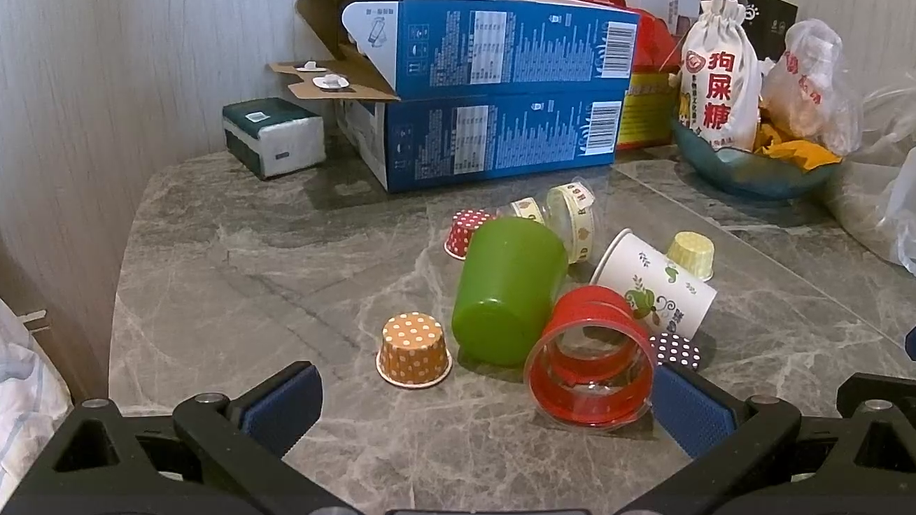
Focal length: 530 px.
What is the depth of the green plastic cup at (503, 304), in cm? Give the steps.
Physical size ≈ 9.9 cm
Edge pixels: (486, 361), (529, 220)
Apparent size = √((529 - 486)² + (361 - 220)²) = 147 px
Distance from the camera = focal length × physical size / apparent size = 530 × 9.9 / 147 = 35.7 cm
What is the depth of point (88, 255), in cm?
60.8
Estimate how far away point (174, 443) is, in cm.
7.9
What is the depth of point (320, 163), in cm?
61.9
